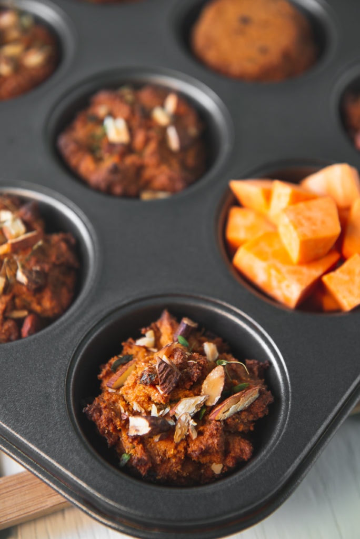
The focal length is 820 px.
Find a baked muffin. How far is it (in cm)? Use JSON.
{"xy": [180, 403], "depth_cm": 27.1}
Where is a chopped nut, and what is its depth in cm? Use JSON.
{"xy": [234, 404], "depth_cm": 27.4}
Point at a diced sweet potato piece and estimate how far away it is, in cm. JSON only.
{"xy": [279, 268], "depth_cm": 30.8}
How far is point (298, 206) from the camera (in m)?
0.31
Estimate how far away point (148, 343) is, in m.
0.29
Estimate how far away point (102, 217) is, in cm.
32.9
